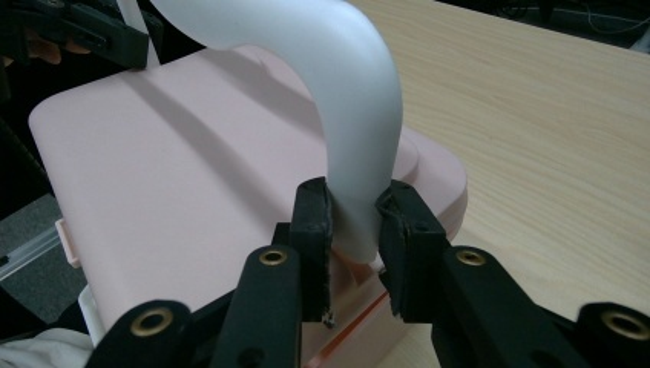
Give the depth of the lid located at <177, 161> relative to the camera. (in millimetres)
Estimated at 160 millimetres.
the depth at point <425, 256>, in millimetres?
Roughly 76 millimetres from the viewpoint.
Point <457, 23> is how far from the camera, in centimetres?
About 50.3 centimetres.
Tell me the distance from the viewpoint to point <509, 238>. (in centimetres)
28.1 centimetres, roughly.
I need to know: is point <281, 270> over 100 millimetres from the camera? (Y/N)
N
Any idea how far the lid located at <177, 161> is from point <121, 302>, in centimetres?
Estimated: 8.2 centimetres.
